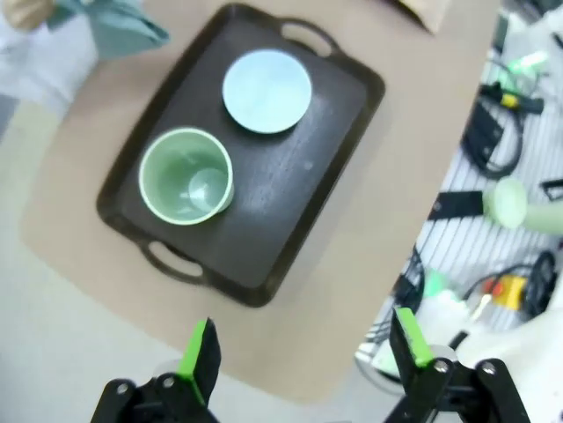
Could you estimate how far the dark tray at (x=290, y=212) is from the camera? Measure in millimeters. ~445 mm.
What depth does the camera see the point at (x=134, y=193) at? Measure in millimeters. ~429 mm.
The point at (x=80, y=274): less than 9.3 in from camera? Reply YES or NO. NO.
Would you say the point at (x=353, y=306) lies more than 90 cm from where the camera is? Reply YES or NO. NO.
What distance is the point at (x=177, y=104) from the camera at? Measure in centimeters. ~43.4 cm.
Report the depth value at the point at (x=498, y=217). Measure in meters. ~0.580 m.
